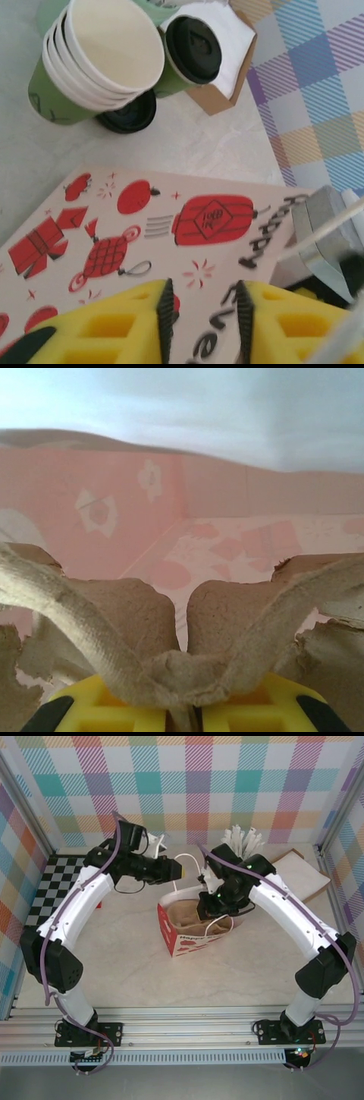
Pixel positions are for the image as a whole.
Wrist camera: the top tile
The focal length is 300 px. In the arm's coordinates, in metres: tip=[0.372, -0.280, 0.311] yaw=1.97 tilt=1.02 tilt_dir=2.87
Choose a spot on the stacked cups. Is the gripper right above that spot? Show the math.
Stacked cups: at (109, 45)
Where the gripper would land: (22, 279)
Offset right in the picture ~ 0.032 m
Offset up in the picture ~ 0.210 m
Picture right, in the arm's axes = (cos(yaw), sin(yaw)) = (cos(1.97), sin(1.97)) = (-0.389, 0.921)
Picture up, in the arm's axes = (-sin(yaw), cos(yaw)) = (-0.921, -0.389)
Move = offset right * picture right + offset up * picture up = 0.032 * (-0.389, 0.921) + 0.210 * (-0.921, -0.389) = (-0.206, -0.052) m
Goal = tip + move = (0.372, -0.280) + (-0.206, -0.052) = (0.166, -0.332) m
Length of the move = sqrt((-0.206)**2 + (-0.052)**2) = 0.212 m
Lined up (within 0.02 m)? 0.212 >= 0.02, so no
